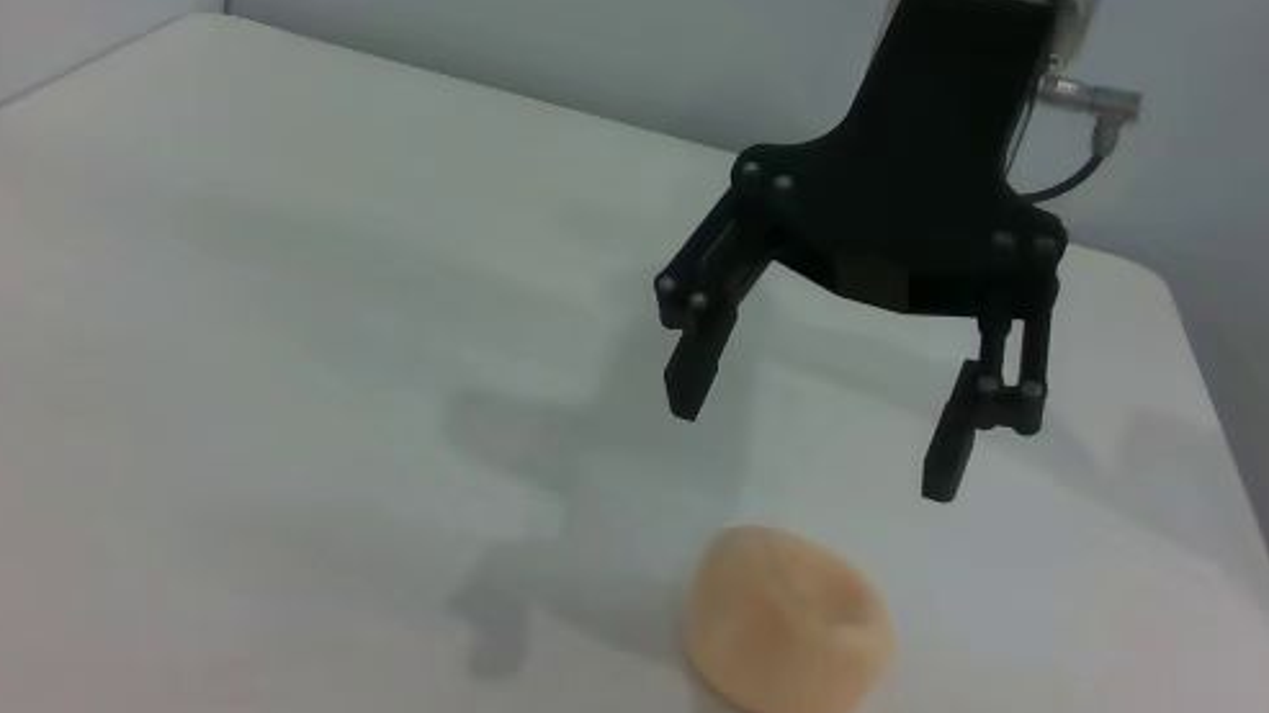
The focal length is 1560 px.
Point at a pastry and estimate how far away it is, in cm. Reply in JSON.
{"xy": [786, 626], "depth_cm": 45.2}
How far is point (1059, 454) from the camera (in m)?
0.655
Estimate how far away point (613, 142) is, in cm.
86.8
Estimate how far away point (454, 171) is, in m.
0.782
